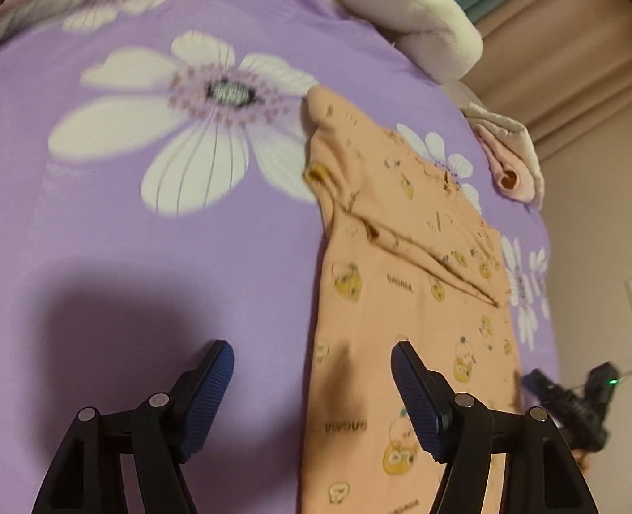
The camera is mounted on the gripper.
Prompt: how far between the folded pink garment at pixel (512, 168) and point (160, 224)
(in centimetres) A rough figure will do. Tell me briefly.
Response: approx 65 cm

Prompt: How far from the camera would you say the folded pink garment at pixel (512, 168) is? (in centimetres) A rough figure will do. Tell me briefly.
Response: Roughly 48 cm.

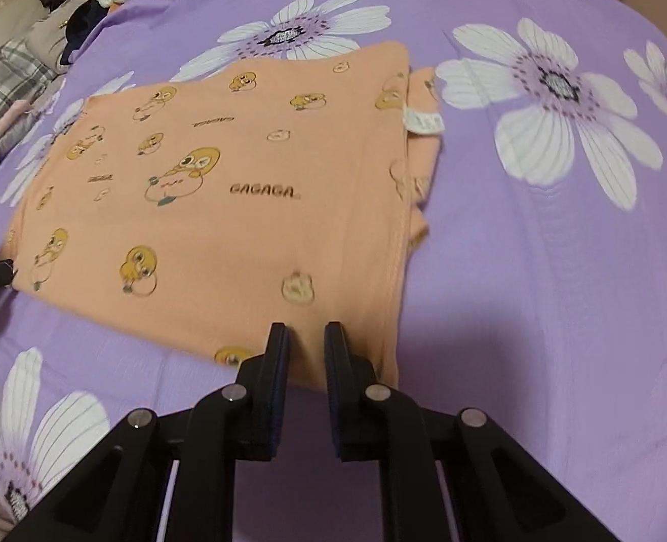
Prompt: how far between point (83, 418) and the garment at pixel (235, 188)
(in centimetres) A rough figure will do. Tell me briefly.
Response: approx 15 cm

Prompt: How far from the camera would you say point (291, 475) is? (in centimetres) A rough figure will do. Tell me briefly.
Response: Roughly 10 cm.

